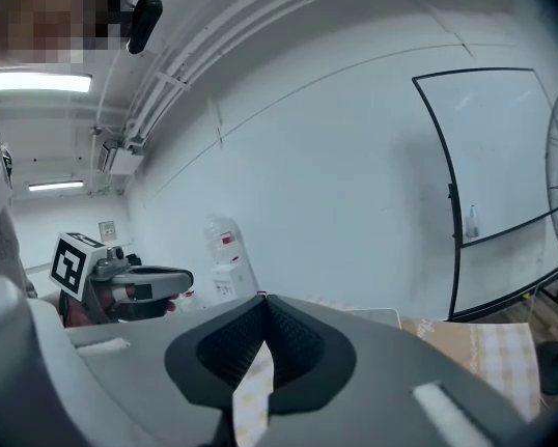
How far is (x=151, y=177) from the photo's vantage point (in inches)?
87.42

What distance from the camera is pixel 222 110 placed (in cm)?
133.2

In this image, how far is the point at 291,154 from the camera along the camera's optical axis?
1.114 metres

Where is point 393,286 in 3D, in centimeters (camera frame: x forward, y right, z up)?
(92.7, 80.3, -44.1)

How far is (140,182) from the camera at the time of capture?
8.256 feet

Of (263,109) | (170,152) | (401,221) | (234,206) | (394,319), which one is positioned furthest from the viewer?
(170,152)

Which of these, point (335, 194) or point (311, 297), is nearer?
point (311, 297)

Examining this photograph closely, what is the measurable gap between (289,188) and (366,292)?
0.969 metres

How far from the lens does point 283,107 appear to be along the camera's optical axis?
1068 mm

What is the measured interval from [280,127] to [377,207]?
918 mm

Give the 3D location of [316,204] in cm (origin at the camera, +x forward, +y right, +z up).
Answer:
(110.1, 27.0, 13.3)

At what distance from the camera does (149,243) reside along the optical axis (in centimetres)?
268.0

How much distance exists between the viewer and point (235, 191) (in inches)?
55.25

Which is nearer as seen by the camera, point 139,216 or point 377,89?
point 377,89

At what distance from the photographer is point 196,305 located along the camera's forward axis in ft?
5.646

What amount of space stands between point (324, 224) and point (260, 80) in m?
1.372

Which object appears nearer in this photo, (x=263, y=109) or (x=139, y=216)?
(x=263, y=109)

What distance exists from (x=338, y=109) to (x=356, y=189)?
567mm

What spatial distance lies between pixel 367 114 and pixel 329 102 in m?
0.281

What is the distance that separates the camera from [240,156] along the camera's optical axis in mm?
1321

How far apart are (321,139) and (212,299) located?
2162 mm

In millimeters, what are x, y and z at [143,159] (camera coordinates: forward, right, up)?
(2337, -2650, 1268)

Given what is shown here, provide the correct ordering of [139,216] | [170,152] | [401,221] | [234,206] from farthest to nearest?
[139,216], [170,152], [234,206], [401,221]
